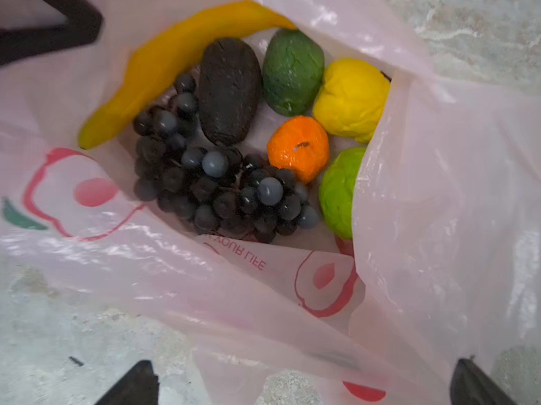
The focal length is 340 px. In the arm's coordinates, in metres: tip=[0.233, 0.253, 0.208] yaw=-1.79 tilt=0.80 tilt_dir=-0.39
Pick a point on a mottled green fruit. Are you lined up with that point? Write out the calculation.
Mottled green fruit: at (295, 57)
Where the gripper would land if lowered straight down: (256, 329)
Gap right in the image ≈ 0.022 m
Gap up in the image ≈ 0.200 m
Image right, in the arm's axes = (cos(yaw), sin(yaw)) = (cos(-1.79), sin(-1.79)) = (-0.217, -0.976)
Image up, in the arm's axes = (-sin(yaw), cos(yaw)) = (0.976, -0.217)
Move = gap right · image right + gap up · image up = 0.022 · (-0.217, -0.976) + 0.200 · (0.976, -0.217) = (0.190, -0.065) m
Goal = tip + move = (0.233, 0.253) + (0.190, -0.065) = (0.423, 0.188) m
Distance to move = √(0.190² + (-0.065)²) = 0.201 m
Lined up (within 0.02 m)? 0.201 ≥ 0.02, so no
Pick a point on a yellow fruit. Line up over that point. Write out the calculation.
Yellow fruit: at (350, 100)
Where the gripper would land if lowered straight down: (256, 329)
Gap right in the image ≈ 0.067 m
Gap up in the image ≈ 0.164 m
Image right, in the arm's axes = (cos(yaw), sin(yaw)) = (cos(-1.79), sin(-1.79)) = (-0.217, -0.976)
Image up, in the arm's axes = (-sin(yaw), cos(yaw)) = (0.976, -0.217)
Move = gap right · image right + gap up · image up = 0.067 · (-0.217, -0.976) + 0.164 · (0.976, -0.217) = (0.146, -0.101) m
Goal = tip + move = (0.233, 0.253) + (0.146, -0.101) = (0.379, 0.152) m
Distance to move = √(0.146² + (-0.101)²) = 0.178 m
Lined up already (within 0.02 m)? 0.178 ≥ 0.02, so no
